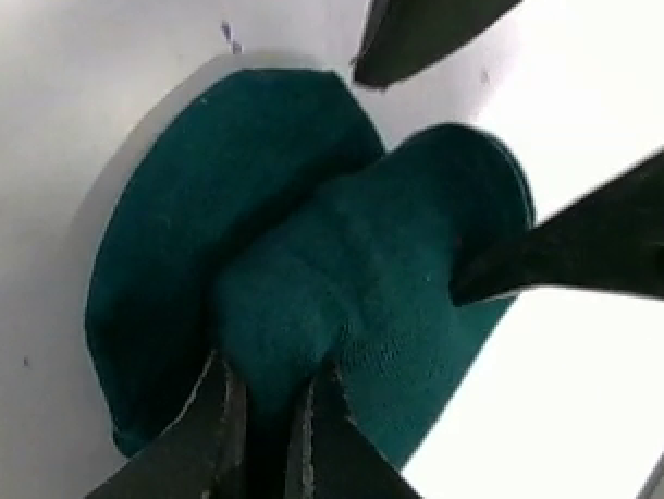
Distance of pixel (638,458) from the lens in millimeters? Digits only. 261
In the actual world, pixel (567,11) is how far from pixel (103,114) in millimeters? Digits only. 144
Can you estimate how far pixel (79,452) is from pixel (436,362) in millimeters? Digits only. 66
Is pixel (79,452) out past 300 mm from the camera? Nope
the depth at pixel (162,290) in millimeters? Digits only. 147
